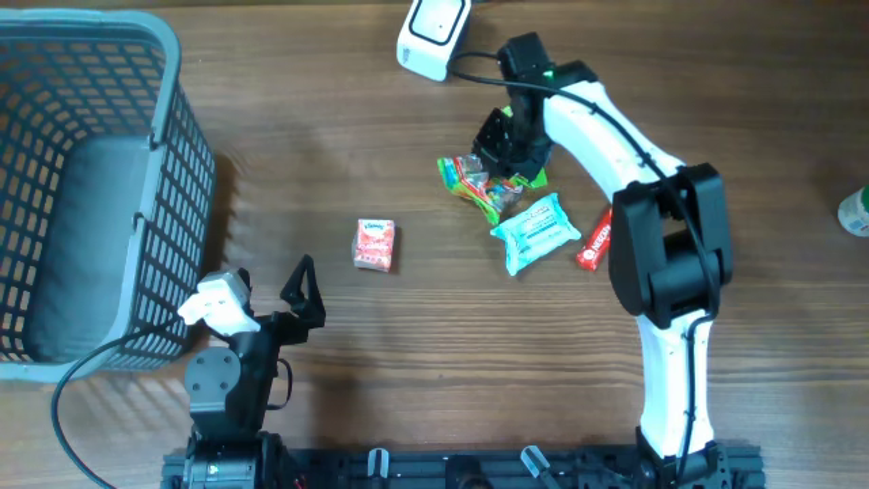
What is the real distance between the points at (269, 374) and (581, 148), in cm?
42.3
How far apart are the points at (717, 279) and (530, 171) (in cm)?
34.7
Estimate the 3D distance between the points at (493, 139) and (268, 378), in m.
0.43
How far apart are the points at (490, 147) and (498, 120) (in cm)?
4.6
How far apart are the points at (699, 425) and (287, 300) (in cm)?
47.0
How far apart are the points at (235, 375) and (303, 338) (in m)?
0.13
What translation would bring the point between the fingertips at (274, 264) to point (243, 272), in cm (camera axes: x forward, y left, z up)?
1.5, 4.4, -1.1
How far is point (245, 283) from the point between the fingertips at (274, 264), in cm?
5.1
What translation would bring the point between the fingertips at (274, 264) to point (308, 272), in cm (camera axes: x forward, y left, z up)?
-2.7, -4.9, -0.9
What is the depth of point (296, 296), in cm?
70.0
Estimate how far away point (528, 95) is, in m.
0.69
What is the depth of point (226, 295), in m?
0.77
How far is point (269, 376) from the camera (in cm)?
70.1
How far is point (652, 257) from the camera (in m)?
0.54
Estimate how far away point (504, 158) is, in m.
0.85
